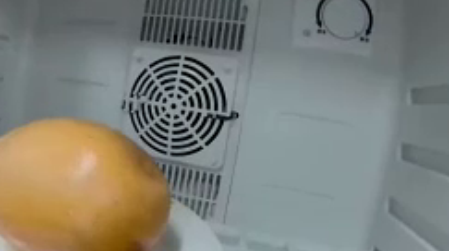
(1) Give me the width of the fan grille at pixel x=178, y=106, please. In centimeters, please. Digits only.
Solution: 8
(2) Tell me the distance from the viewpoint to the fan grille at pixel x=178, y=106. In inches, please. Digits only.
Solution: 8
